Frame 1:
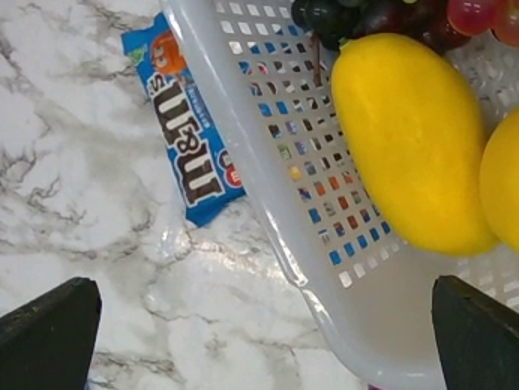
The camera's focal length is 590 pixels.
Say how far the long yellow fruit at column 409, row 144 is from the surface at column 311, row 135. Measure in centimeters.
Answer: Approximately 4.8 centimetres.
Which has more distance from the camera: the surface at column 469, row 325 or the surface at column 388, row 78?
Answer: The surface at column 388, row 78 is deeper.
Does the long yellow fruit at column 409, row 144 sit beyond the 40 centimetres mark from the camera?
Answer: No.
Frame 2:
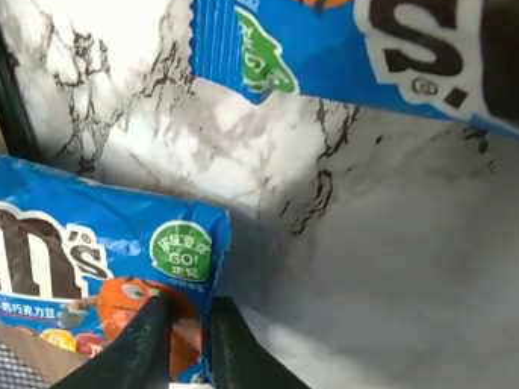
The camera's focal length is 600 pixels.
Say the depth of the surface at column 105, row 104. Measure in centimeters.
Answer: Depth: 13.9 centimetres.
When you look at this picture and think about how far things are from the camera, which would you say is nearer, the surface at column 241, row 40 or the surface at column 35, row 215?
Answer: The surface at column 241, row 40 sits closer.
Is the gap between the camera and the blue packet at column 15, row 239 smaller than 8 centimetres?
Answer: No.
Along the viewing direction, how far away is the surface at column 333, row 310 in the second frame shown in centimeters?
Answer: The depth is 13.0 centimetres.
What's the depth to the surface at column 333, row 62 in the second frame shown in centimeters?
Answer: It's 6.9 centimetres away.
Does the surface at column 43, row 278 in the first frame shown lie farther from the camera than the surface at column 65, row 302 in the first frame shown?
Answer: Yes.
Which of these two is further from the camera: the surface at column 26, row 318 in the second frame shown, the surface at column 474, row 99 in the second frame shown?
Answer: Probably the surface at column 26, row 318 in the second frame shown.
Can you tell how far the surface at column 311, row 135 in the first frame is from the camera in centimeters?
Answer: Estimated at 28.5 centimetres.
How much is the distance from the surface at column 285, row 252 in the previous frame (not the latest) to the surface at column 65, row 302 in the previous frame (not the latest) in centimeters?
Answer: They're about 13.2 centimetres apart.
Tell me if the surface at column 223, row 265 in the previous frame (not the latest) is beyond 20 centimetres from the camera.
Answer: Yes.
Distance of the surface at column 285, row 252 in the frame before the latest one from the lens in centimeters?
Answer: That's 25.0 centimetres.
